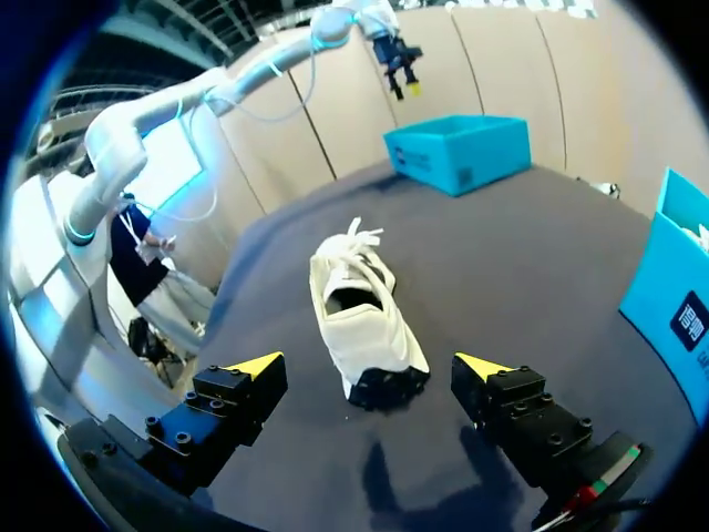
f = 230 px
the spot at pixel (302, 261) depth estimate ... 0.493m
distance between the spot at pixel (302, 261) and the spot at pixel (406, 421) ... 0.391m
which farther the spot at pixel (404, 157) vs the spot at pixel (276, 324) ... the spot at pixel (404, 157)
